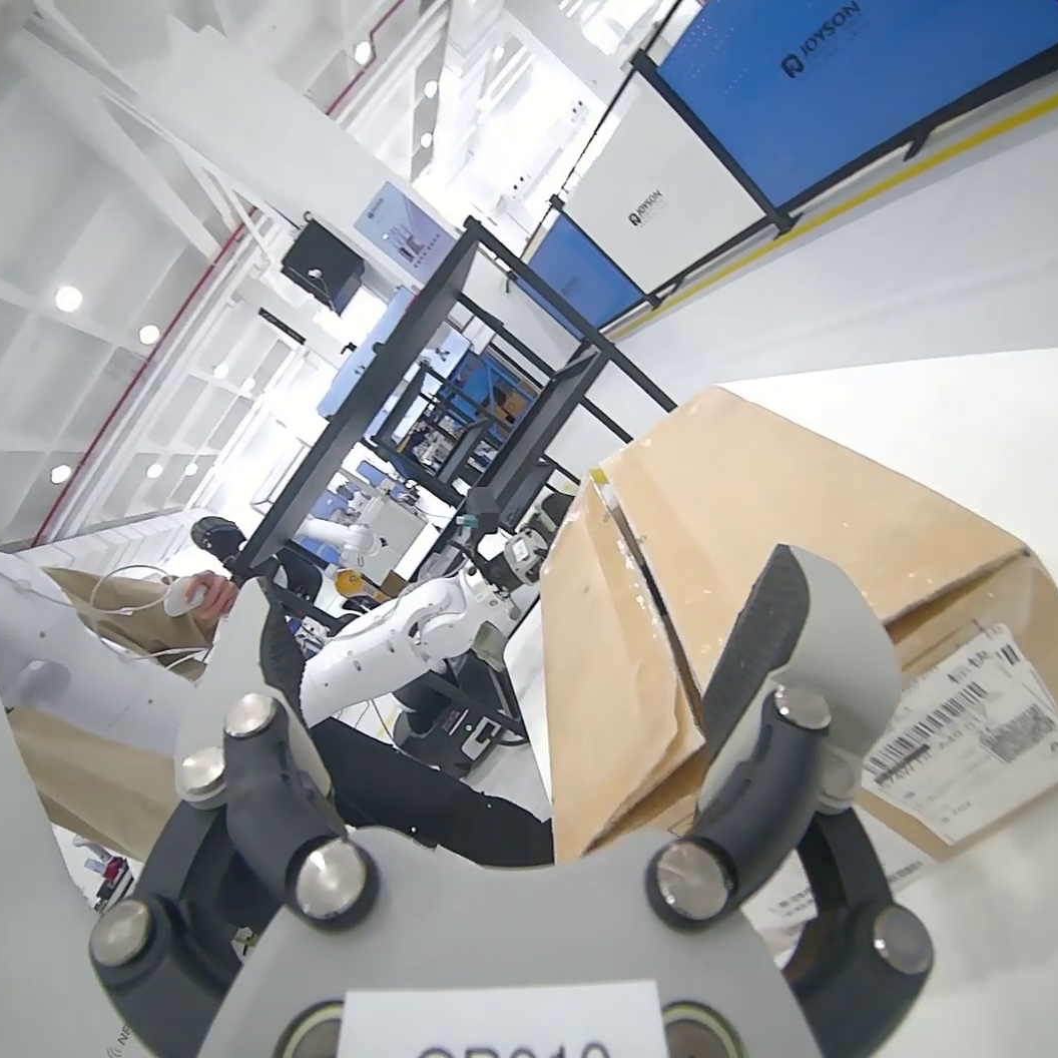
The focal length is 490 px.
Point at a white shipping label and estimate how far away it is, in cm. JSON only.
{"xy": [970, 731], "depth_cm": 20.8}
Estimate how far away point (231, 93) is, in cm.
320.0
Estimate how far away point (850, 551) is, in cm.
21.7
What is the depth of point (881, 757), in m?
0.211
